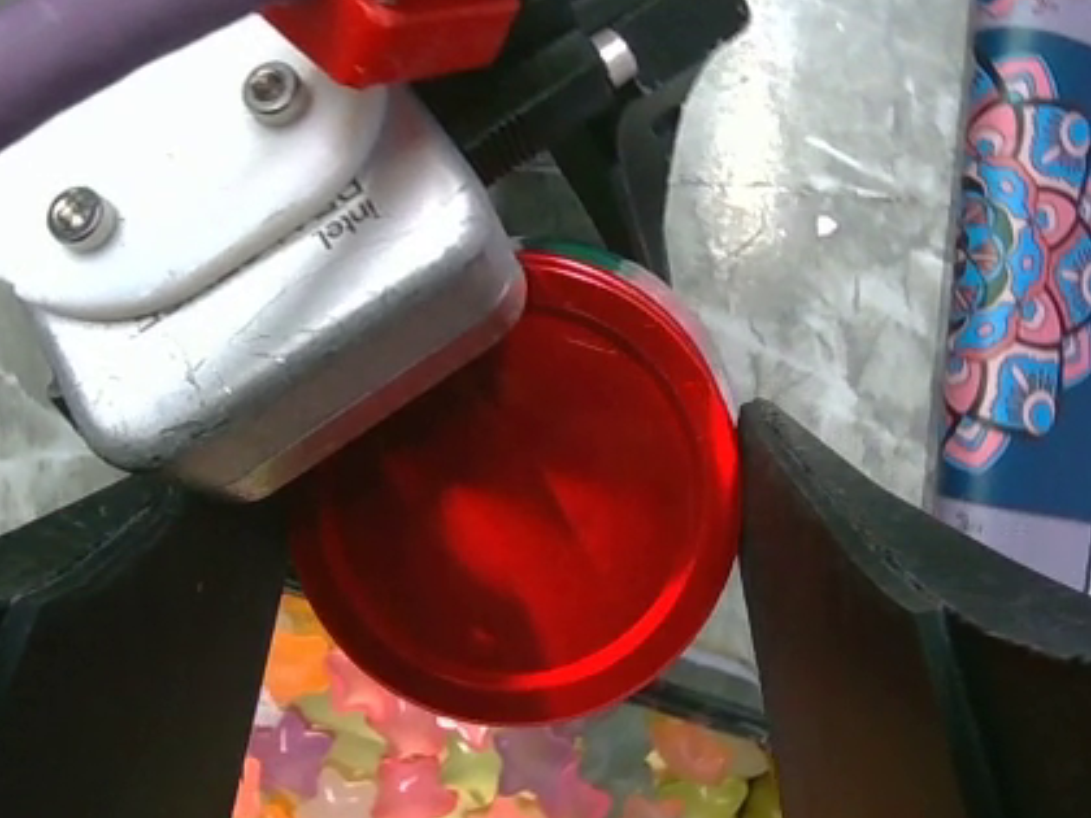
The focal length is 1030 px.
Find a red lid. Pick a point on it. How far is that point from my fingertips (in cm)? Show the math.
Where the fingertips would meet: at (513, 424), depth ≈ 14.9 cm
Red lid: at (515, 549), depth ≈ 13.2 cm
Ahead = object depth − fingertip depth = 13.2 − 14.9 = -1.7 cm
Right of the fingertips ≈ 0.1 cm
Down from the fingertips ≈ 1.4 cm
Distance = √(ahead² + right² + down²) = √((-1.7)² + 0.1² + 1.4²) = 2.2 cm
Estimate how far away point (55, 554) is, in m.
0.087
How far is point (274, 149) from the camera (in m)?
0.087
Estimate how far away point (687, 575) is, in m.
0.130
